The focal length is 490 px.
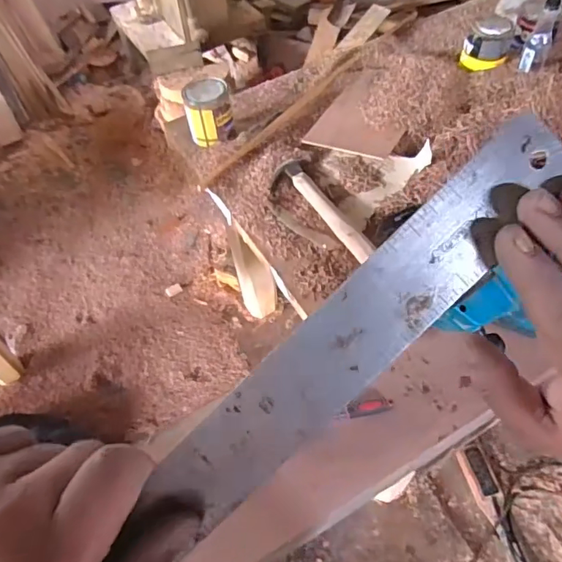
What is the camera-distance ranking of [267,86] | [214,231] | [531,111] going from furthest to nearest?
[214,231]
[267,86]
[531,111]

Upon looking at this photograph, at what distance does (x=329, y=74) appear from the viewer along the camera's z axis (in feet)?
4.175

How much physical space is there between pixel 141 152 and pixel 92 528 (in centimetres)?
231.2

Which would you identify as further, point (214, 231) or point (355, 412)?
point (214, 231)

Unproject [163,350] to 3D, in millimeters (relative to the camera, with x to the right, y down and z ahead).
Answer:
(-410, 243, 1713)

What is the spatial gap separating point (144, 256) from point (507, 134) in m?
1.383

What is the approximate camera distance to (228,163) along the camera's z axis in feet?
3.578

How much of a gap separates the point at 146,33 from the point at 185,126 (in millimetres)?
1528

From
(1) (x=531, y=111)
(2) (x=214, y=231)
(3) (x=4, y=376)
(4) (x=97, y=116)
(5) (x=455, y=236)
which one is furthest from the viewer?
(4) (x=97, y=116)

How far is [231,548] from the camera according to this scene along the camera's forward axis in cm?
57.6

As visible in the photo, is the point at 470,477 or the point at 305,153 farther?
the point at 470,477

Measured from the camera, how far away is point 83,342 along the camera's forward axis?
1737 mm

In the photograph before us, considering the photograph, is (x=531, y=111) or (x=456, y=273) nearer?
(x=456, y=273)

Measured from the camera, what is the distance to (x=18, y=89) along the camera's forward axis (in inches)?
94.38

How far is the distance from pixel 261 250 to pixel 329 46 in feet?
5.653

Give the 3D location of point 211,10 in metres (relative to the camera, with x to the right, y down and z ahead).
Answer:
(-0.299, -1.165, 2.111)

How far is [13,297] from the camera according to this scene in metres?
1.816

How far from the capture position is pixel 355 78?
124.6 centimetres

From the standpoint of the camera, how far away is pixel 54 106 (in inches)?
97.81

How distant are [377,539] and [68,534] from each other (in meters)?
1.357

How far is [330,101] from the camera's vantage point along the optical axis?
119.8 centimetres

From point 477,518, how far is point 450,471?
13.4cm

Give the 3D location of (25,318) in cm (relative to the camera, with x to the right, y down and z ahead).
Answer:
(-92.5, 13.6, 177.4)
